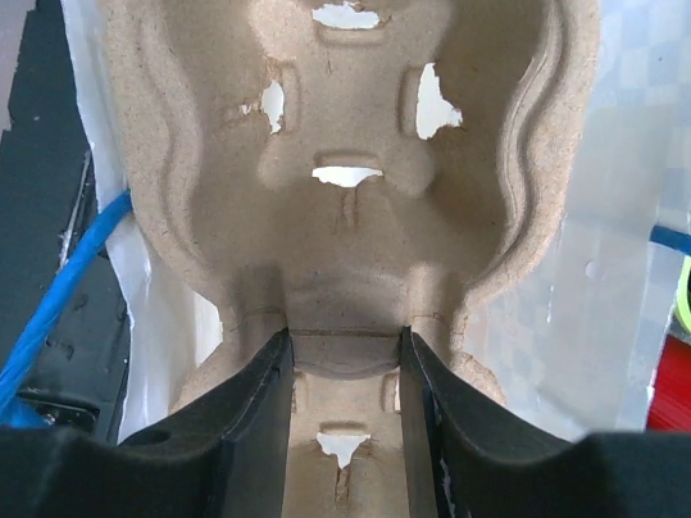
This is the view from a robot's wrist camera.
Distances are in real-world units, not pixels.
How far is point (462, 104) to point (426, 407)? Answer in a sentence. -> The vector from point (462, 104) to point (426, 407) has a length of 8.1 cm.
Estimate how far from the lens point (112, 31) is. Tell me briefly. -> Point (112, 31) appears at a camera distance of 10.3 cm.
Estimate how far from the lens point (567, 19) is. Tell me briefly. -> The camera depth at point (567, 19) is 10.3 cm.
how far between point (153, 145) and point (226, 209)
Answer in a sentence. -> A string stretched from point (153, 145) to point (226, 209) would measure 2.7 cm.
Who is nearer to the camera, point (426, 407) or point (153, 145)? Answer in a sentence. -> Of point (426, 407) and point (153, 145), the one in front from the camera's view is point (426, 407).
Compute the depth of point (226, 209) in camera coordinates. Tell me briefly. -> Point (226, 209) lies at roughly 13.6 cm from the camera.
